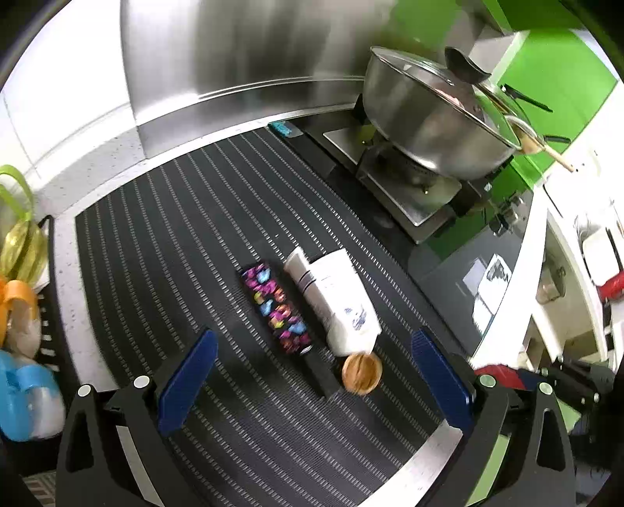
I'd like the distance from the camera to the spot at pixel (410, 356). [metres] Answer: Maybe 0.212 metres.
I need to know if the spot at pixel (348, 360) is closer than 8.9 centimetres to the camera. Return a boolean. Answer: false
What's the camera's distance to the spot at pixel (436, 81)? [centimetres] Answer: Approximately 23.8 centimetres.
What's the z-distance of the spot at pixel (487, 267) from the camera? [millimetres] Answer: Depth: 285 millimetres.
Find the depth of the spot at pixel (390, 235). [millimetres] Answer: It's roughly 265 millimetres from the lens.
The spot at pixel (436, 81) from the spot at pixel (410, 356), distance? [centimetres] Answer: The distance is about 36.5 centimetres.
